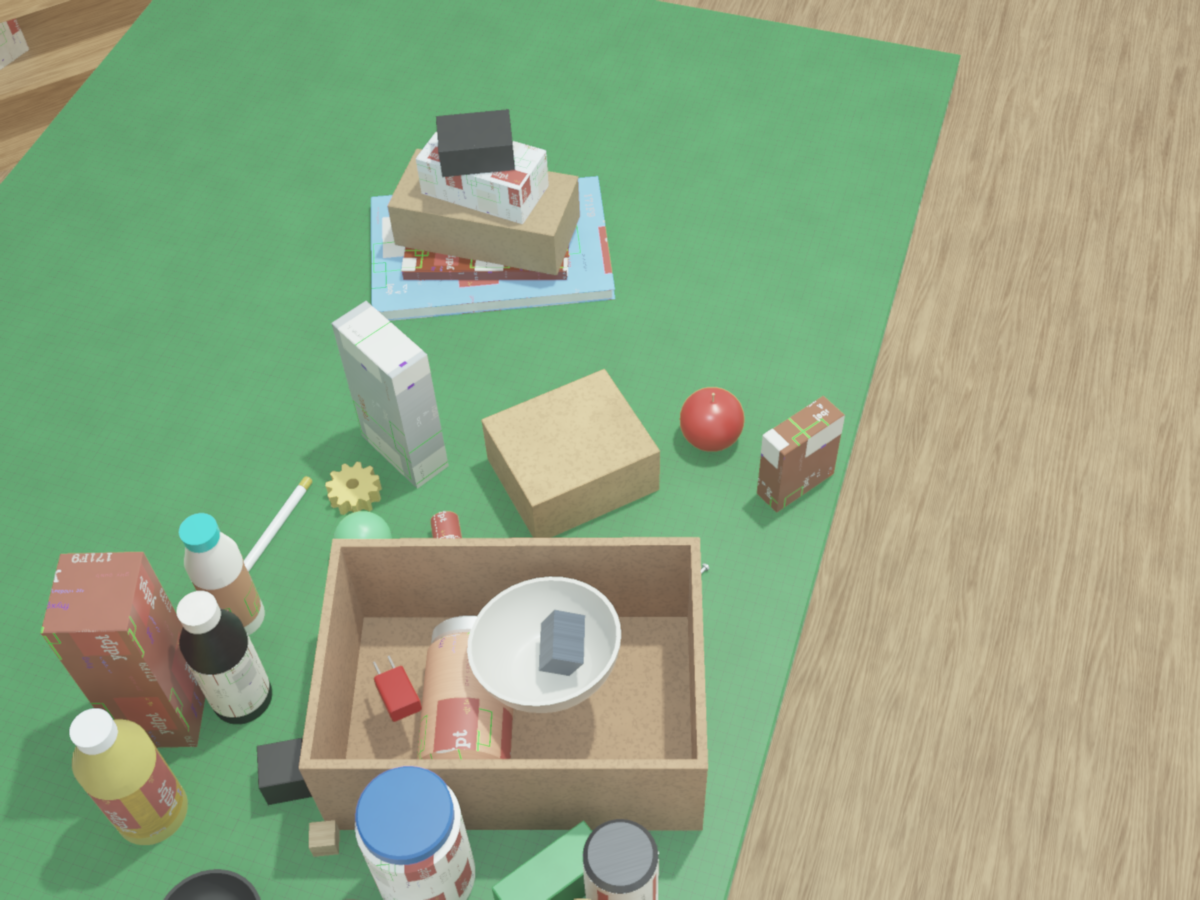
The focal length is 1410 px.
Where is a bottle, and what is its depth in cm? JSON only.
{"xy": [220, 570], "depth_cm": 115.4}
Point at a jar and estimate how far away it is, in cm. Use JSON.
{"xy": [414, 837], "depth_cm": 98.4}
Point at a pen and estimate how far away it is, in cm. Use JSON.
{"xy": [277, 523], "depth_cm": 129.6}
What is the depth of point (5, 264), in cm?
151.5
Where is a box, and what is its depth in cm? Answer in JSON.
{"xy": [391, 393], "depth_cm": 121.7}
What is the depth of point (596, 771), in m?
1.030
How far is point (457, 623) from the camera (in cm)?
115.5
